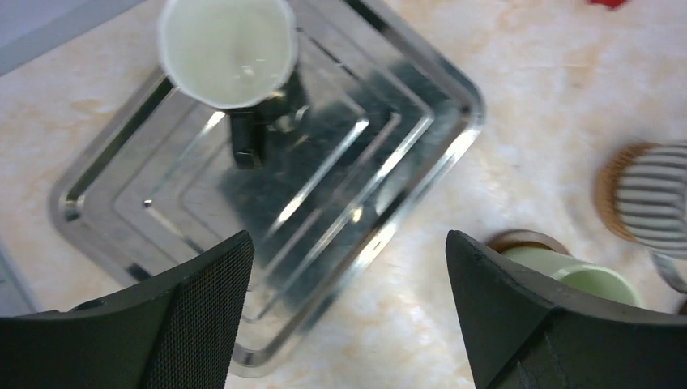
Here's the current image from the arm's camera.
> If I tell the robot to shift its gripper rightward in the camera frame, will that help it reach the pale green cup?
Yes.
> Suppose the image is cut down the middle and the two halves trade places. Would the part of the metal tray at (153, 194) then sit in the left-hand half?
No.
